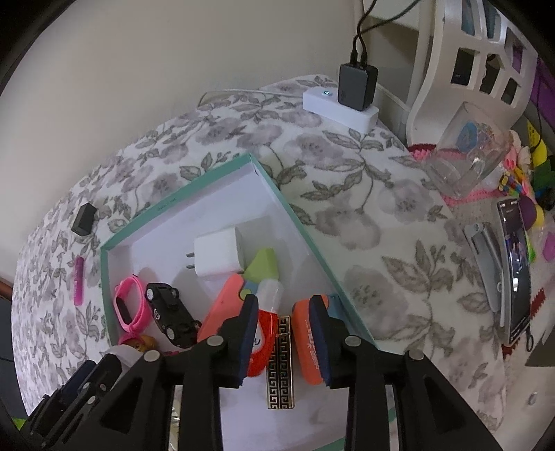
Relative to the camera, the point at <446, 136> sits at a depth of 8.1 in.
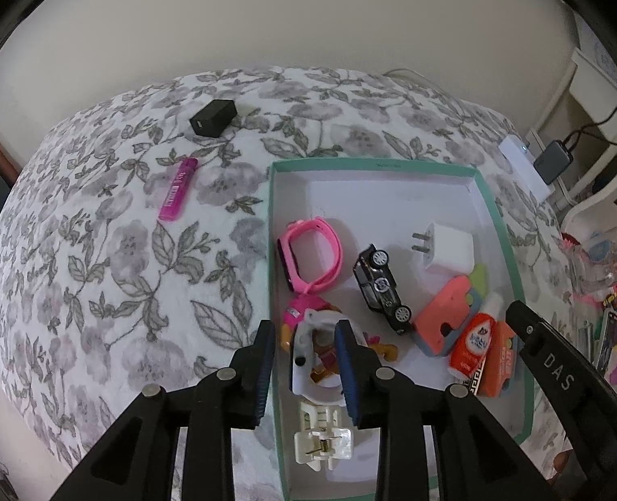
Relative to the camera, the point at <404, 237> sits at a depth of 8.9 in.
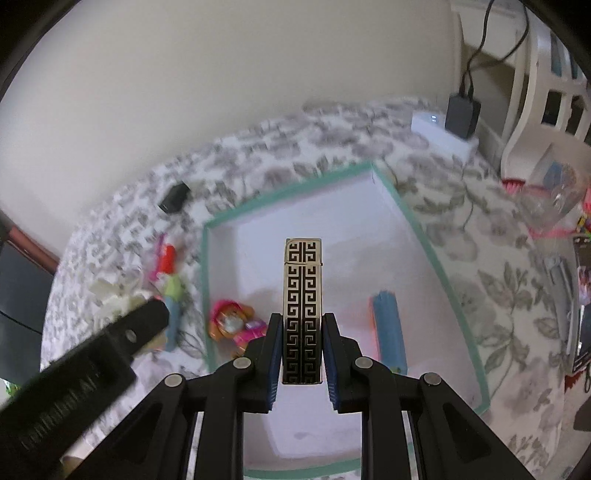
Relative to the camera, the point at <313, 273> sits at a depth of 4.9 in.
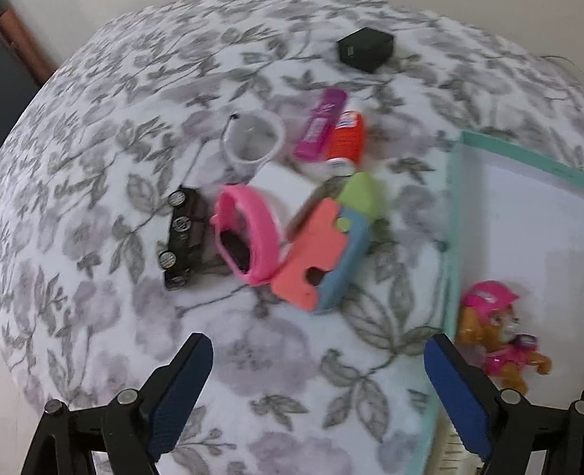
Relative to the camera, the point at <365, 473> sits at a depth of 5.5 in.
